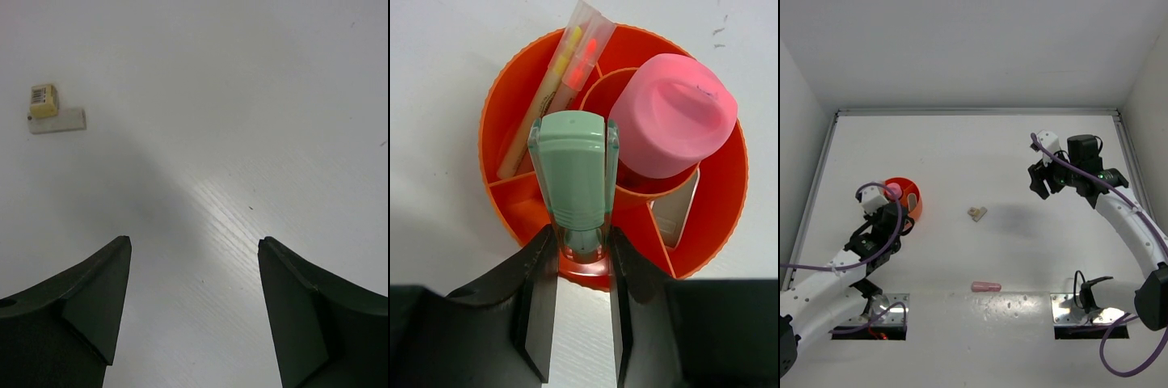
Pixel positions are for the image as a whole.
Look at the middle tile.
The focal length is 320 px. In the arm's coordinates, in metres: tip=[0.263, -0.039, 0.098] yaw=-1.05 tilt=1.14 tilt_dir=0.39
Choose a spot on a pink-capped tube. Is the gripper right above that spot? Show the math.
Pink-capped tube: pixel (670, 113)
Going straight down, the gripper lands at: (583, 234)
Offset right in the picture ≈ 0.018 m
Offset up in the picture ≈ 0.036 m
Picture right, in the arm's axes = (cos(yaw), sin(yaw)) = (cos(-1.05), sin(-1.05)) = (0.498, -0.867)
Picture up, in the arm's axes = (-sin(yaw), cos(yaw)) = (0.867, 0.498)
Move = offset right * picture right + offset up * picture up = 0.018 * (0.498, -0.867) + 0.036 * (0.867, 0.498) = (0.040, 0.002) m
Target = tip + move = (0.263, -0.039) + (0.040, 0.002) = (0.303, -0.037) m
Distance to move = sqrt(0.040^2 + 0.002^2) = 0.040 m
Lined up (within 0.02 m)? 0.040 >= 0.02, so no
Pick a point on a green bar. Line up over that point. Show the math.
Green bar: pixel (571, 166)
Going straight down, the gripper lands at: (583, 234)
Offset right in the picture ≈ -0.016 m
Offset up in the picture ≈ 0.014 m
Picture right, in the arm's axes = (cos(yaw), sin(yaw)) = (cos(-1.05), sin(-1.05)) = (0.498, -0.867)
Picture up, in the arm's axes = (-sin(yaw), cos(yaw)) = (0.867, 0.498)
Move = offset right * picture right + offset up * picture up = -0.016 * (0.498, -0.867) + 0.014 * (0.867, 0.498) = (0.004, 0.021) m
Target = tip + move = (0.263, -0.039) + (0.004, 0.021) = (0.267, -0.018) m
Distance to move = sqrt(0.004^2 + 0.021^2) = 0.021 m
Lined up before moving (within 0.02 m)? 0.021 >= 0.02, so no
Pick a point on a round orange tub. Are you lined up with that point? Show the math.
Round orange tub: pixel (716, 227)
Going straight down, the gripper lands at: (583, 234)
Offset right in the picture ≈ 0.082 m
Offset up in the picture ≈ 0.007 m
Picture right, in the arm's axes = (cos(yaw), sin(yaw)) = (cos(-1.05), sin(-1.05)) = (0.498, -0.867)
Picture up, in the arm's axes = (-sin(yaw), cos(yaw)) = (0.867, 0.498)
Move = offset right * picture right + offset up * picture up = 0.082 * (0.498, -0.867) + 0.007 * (0.867, 0.498) = (0.047, -0.068) m
Target = tip + move = (0.263, -0.039) + (0.047, -0.068) = (0.310, -0.107) m
Distance to move = sqrt(0.047^2 + (-0.068)^2) = 0.083 m
Lined up (within 0.02 m)? 0.083 >= 0.02, so no
